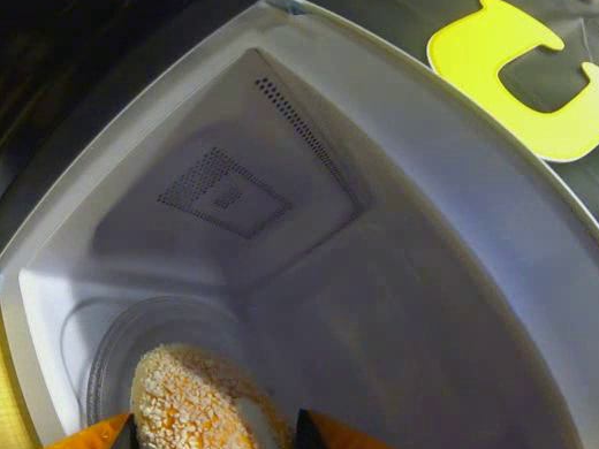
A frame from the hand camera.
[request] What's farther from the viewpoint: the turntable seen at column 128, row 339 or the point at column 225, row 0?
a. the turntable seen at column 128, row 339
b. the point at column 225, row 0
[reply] a. the turntable seen at column 128, row 339
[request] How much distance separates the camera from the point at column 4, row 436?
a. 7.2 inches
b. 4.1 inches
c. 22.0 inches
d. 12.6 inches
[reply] b. 4.1 inches
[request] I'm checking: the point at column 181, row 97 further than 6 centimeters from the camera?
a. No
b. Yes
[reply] b. Yes
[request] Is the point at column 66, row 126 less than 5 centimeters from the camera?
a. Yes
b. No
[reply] b. No
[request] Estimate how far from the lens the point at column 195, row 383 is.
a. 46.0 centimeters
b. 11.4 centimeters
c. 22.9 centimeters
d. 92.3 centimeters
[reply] b. 11.4 centimeters
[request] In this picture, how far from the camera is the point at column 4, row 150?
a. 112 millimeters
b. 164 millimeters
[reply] a. 112 millimeters
